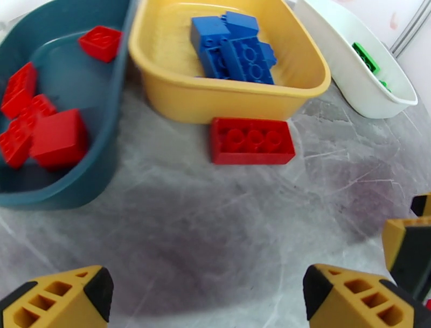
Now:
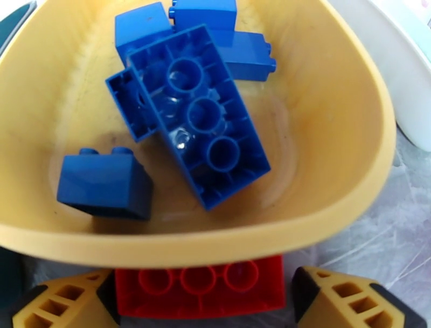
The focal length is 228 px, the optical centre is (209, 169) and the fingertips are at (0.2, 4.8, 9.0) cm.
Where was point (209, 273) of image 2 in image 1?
[260, 137]
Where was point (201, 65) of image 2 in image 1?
[255, 52]
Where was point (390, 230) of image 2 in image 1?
[345, 151]
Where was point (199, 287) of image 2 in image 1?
[256, 142]
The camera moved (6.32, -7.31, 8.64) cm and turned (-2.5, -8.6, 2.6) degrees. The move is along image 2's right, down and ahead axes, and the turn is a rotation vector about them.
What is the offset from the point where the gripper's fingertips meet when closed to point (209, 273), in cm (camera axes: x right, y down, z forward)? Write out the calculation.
Match in image 1: (260, 137)
Lens distortion: small
Corrected for the turn = (260, 137) rotated by (2.5, 8.6, -2.6) degrees = (296, 122)
Parallax in y = 122 − 273 = -151 px
Pixels from centre = 122 − 169 = -47 px
Depth = (focal length × move down − pixels from centre × move ahead) / parallax = (228 × (-7.31) − (-47) × 8.64) / (-151) = (-1666.68 − (-406.08)) / (-151) = -1260.6 / (-151) = 8.3 cm
Right of the camera ≈ 0.0 cm
Down from the camera ≈ 4.2 cm
Offset = (right, down, depth) − fingertips = (0.0, 4.2, 8.3) − (0.2, 4.8, 9.0) = (-0.2, -0.6, -0.7) cm
If I closed now, would that point be between the fingertips? yes
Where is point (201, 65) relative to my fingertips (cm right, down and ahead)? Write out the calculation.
Match in image 1: (255, 52)
Lens distortion: too large to triangulate
Estimated depth ≈ 8.1 cm
Right of the camera ≈ -0.3 cm
Down from the camera ≈ -4.0 cm
Offset = (right, down, depth) − fingertips = (-0.3, -4.0, 8.1) − (0.2, 4.8, 9.0) = (-0.5, -8.8, -0.9) cm
If I closed now, would that point be between the fingertips? no
